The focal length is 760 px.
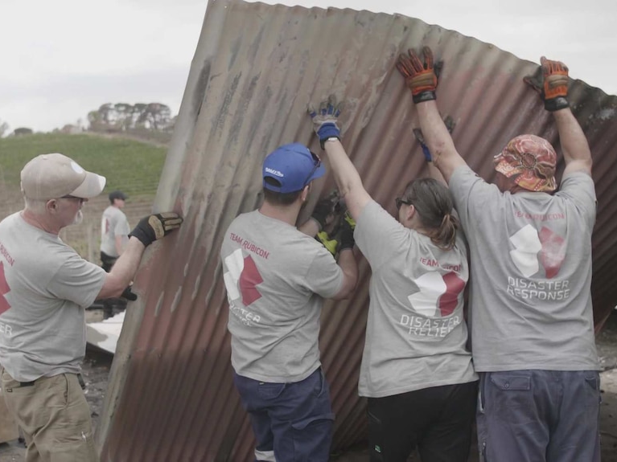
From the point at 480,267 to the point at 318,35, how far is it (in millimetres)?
1320

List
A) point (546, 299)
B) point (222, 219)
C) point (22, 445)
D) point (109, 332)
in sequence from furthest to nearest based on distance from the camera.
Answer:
point (109, 332)
point (22, 445)
point (222, 219)
point (546, 299)

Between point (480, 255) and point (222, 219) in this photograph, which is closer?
point (480, 255)

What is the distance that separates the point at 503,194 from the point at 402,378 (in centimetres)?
93

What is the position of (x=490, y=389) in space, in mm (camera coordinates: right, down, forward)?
(764, 666, 3208)

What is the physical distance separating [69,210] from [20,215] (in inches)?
9.0

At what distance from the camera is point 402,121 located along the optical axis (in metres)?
3.71

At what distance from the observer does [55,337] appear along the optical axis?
3544mm

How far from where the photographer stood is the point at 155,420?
431 centimetres

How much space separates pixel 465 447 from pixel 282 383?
845 mm

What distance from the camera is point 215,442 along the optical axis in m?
4.48

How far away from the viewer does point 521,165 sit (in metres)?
3.35

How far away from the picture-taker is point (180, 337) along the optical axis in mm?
4137

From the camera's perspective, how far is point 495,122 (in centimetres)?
376

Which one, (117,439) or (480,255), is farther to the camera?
(117,439)

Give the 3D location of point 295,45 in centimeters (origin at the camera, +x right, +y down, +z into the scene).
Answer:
(-6, -88, 361)

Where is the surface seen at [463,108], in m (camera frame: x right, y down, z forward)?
(0.75, -0.60, 3.71)

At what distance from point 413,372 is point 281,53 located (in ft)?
5.30

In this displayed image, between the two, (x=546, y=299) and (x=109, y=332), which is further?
(x=109, y=332)

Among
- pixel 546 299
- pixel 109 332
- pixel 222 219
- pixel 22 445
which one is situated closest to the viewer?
pixel 546 299

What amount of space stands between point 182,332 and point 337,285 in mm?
1138

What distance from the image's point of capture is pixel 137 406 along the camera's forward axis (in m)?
4.25

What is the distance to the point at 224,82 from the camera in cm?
372
